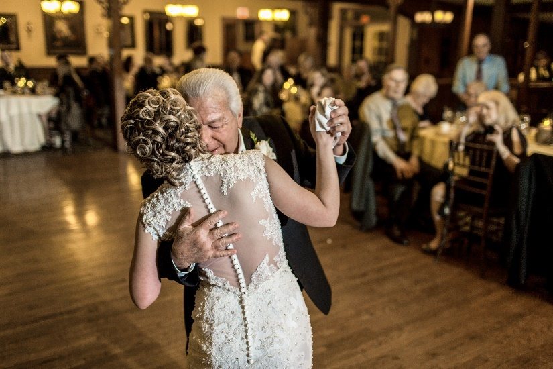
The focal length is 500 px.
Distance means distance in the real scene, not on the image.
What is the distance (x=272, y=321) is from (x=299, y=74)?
6.67 metres

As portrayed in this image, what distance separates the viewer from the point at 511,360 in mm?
2434

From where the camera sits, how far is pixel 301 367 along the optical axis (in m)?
1.36

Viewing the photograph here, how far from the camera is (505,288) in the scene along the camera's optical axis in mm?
3232

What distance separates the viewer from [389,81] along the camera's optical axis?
4.03 m

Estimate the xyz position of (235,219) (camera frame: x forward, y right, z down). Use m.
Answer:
(1.22, -0.10, 0.08)

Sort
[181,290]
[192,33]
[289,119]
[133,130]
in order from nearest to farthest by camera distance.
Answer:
[133,130] < [181,290] < [289,119] < [192,33]

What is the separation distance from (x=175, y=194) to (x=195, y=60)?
686 centimetres

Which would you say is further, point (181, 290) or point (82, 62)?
point (82, 62)

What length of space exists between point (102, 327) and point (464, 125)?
2723mm

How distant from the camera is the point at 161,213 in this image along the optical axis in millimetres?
1199

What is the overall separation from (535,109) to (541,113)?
0.98ft

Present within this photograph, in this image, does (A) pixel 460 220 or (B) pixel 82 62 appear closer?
(A) pixel 460 220

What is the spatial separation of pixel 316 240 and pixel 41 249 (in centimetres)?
208

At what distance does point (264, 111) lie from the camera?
615 cm

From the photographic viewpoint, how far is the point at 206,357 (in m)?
1.30

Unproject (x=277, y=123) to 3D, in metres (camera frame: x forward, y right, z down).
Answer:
(1.88, 0.01, -0.23)

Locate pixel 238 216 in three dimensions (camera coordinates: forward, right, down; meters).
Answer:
(1.22, -0.09, 0.08)

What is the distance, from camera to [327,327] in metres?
2.70

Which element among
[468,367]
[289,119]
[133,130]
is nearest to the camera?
[133,130]

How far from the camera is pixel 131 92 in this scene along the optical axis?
32.4 feet

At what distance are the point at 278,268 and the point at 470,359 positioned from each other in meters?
1.57

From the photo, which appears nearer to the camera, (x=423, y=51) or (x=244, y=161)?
(x=244, y=161)
